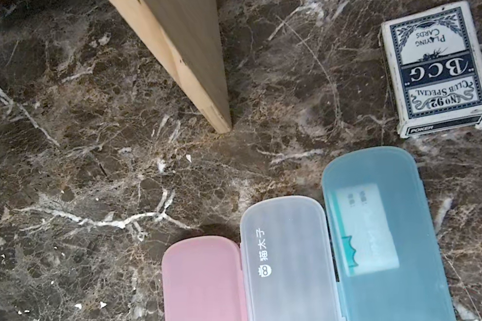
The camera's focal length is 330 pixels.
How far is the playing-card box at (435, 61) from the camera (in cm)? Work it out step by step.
Real size ≈ 9.5 cm
Opposite edges: (426, 10), (448, 128)
Size in pixels = √((448 − 426)² + (128 − 10)²) = 120 px
Depth = focal length × real size / size in pixels = 330 × 9.5 / 120 = 26.1 cm
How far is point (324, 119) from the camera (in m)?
0.303
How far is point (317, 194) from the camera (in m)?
0.296
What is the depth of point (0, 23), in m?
0.433
